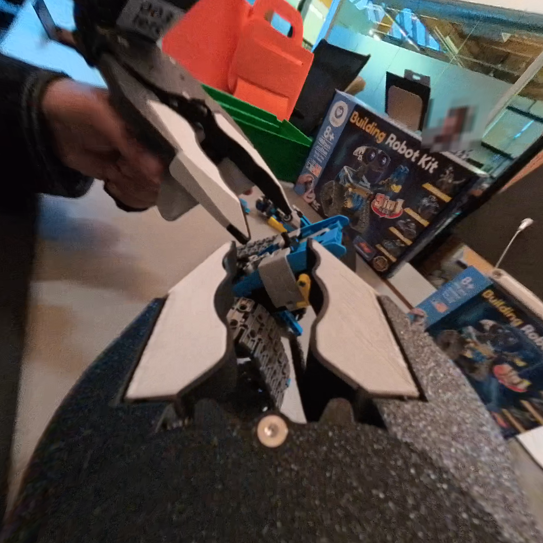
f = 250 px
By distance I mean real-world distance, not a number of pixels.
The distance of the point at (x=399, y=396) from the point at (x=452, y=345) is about 38.2 centimetres.
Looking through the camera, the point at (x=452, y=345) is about 35.8 centimetres away.
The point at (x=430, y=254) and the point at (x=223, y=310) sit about 191.7 centimetres from each other.
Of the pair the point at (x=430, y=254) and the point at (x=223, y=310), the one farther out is the point at (x=430, y=254).
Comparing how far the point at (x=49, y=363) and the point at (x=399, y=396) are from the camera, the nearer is the point at (x=399, y=396).
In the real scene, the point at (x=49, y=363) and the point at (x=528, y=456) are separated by 51.1 centimetres, point to point.
